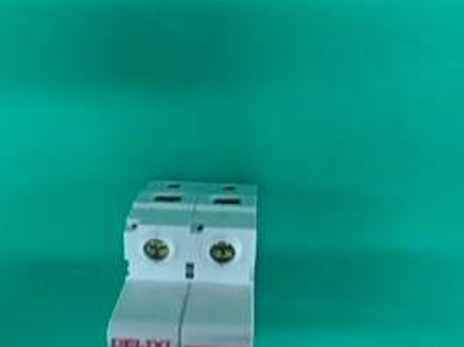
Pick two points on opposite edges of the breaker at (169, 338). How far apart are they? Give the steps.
True size ≈ 3.5 cm
Opposite edges: (109, 336), (252, 341)
Apparent size = √((252 - 109)² + (341 - 336)²) = 143 px
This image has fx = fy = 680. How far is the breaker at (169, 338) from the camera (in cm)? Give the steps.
Depth = focal length · true size / apparent size = 680 · 3.5 / 143 = 16.6 cm
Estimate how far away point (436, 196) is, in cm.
22.0
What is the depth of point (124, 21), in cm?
20.7
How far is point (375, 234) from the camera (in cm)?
22.4
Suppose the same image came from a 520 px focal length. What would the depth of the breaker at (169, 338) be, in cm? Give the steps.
Depth = focal length · true size / apparent size = 520 · 3.5 / 143 = 12.7 cm
